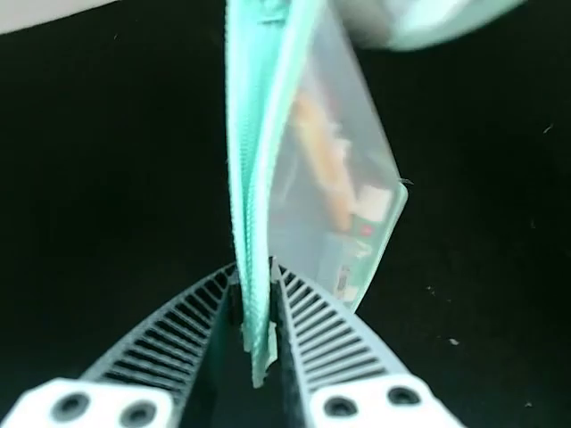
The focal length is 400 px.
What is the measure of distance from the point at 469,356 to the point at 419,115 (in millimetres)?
178

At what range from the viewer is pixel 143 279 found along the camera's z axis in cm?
34.9

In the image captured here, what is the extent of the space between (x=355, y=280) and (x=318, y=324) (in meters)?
0.194

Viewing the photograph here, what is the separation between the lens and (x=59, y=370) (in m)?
0.350

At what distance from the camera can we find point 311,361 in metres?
0.090

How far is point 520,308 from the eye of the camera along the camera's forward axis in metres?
0.266

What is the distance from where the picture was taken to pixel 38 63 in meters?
0.432

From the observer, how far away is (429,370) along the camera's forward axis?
274mm

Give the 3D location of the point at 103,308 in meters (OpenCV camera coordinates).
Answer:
(-0.158, 0.078, 0.352)

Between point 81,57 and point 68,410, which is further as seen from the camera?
point 81,57

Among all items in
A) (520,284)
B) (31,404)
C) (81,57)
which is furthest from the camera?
(81,57)

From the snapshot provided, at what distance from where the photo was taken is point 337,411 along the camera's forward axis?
7.8 centimetres

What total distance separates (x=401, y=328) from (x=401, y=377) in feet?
0.710

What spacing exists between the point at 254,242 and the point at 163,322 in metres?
0.036

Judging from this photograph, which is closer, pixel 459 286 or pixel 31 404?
pixel 31 404

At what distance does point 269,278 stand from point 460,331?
0.201 m

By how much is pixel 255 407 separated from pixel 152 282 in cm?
13.4

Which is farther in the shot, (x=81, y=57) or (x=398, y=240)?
(x=81, y=57)

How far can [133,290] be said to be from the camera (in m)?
0.349

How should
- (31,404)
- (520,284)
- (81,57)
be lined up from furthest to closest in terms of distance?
(81,57), (520,284), (31,404)

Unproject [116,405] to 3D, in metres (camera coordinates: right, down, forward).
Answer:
(-0.031, 0.034, 0.074)

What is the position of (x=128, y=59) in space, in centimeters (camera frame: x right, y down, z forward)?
(-15.6, -16.0, 40.4)

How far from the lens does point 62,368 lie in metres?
0.350
